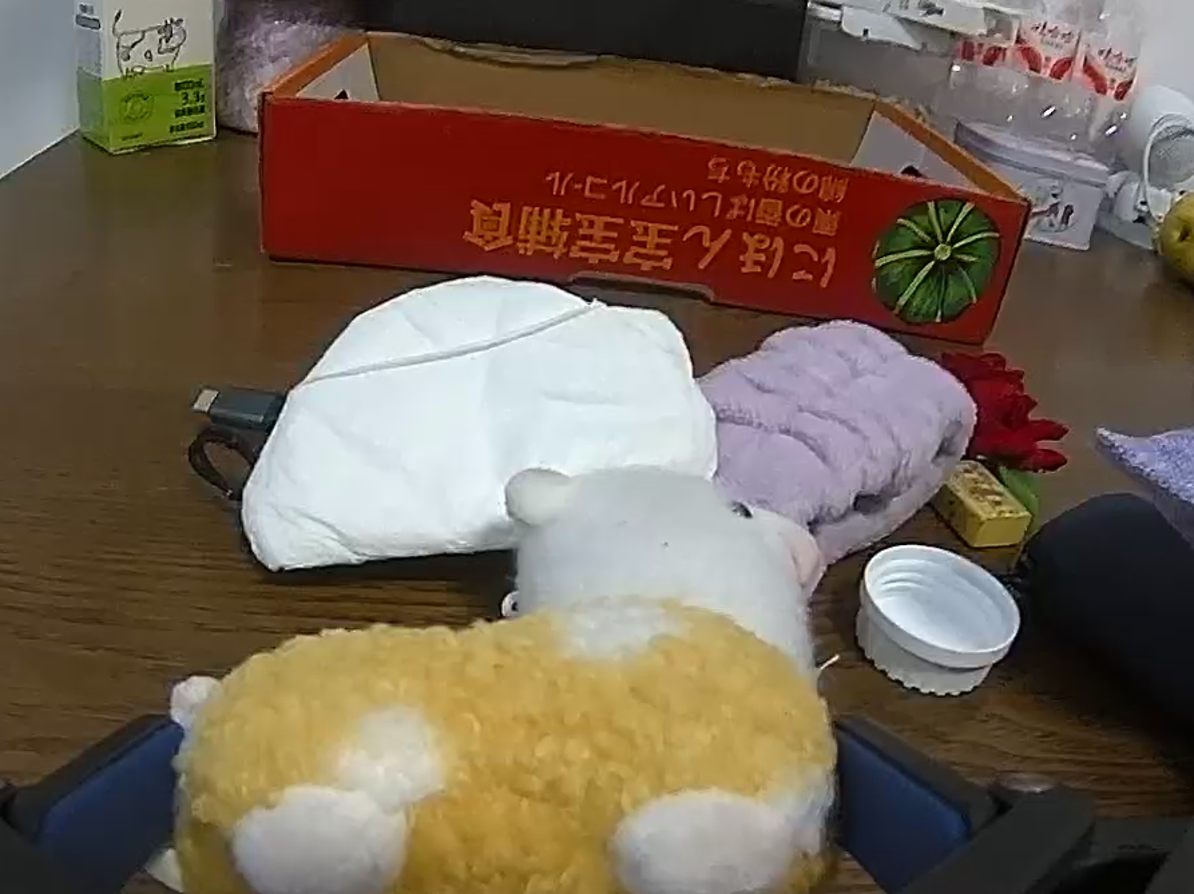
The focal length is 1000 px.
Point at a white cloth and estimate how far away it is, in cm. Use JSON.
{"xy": [469, 382], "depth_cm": 23.6}
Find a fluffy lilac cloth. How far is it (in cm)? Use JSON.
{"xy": [841, 430], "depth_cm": 23.1}
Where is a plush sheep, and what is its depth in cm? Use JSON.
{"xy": [580, 793], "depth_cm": 11.5}
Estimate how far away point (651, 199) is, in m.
0.382
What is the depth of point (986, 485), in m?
0.276
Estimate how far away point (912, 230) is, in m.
0.382
